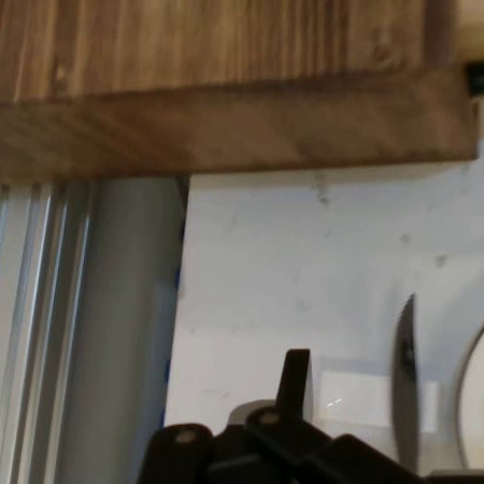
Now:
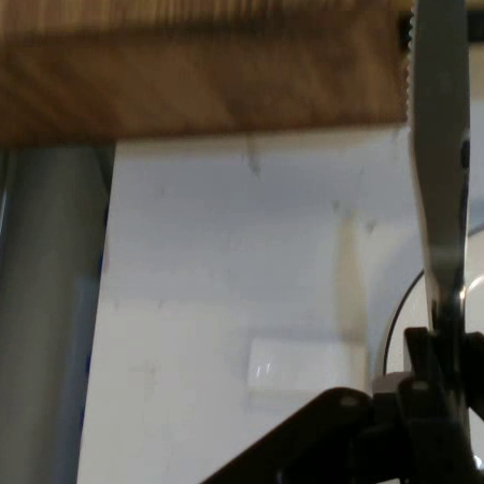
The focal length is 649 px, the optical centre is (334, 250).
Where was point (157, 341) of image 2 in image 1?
[230, 370]
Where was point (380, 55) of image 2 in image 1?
[449, 105]
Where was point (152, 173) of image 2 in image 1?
[224, 205]
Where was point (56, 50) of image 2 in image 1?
[132, 107]
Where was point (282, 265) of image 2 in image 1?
[350, 299]
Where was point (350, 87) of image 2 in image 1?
[418, 130]
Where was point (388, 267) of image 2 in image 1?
[457, 305]
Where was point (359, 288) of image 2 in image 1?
[427, 326]
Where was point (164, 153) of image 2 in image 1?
[235, 185]
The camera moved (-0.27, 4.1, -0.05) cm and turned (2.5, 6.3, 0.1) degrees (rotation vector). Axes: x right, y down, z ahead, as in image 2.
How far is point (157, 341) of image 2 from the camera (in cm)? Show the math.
Same point in image 1: (230, 370)
Lens distortion: small
Without the rotation = (230, 370) rotated by (-2.5, -6.3, -0.1) degrees = (154, 403)
Disparity in y = 403 − 341 = 62 px
Pixels from centre = 403 − 250 = 153 px
Depth = (focal length × move down − pixels from centre × move ahead) / disparity = (649 × 4.1 − 153 × (-0.05)) / 62 = (2660.9 − (-7.65)) / 62 = 2668.55 / 62 = 43.0 cm
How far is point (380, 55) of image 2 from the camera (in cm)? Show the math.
Same point in image 1: (449, 105)
Lens distortion: small
Without the rotation = (449, 105) rotated by (-2.5, -6.3, -0.1) degrees = (376, 136)
Disparity in y = 136 − 55 = 81 px
Pixels from centre = 136 − 250 = -114 px
Depth = (focal length × move down − pixels from centre × move ahead) / disparity = (649 × 4.1 − (-114) × (-0.05)) / 81 = (2660.9 − 5.7) / 81 = 2655.2 / 81 = 32.8 cm
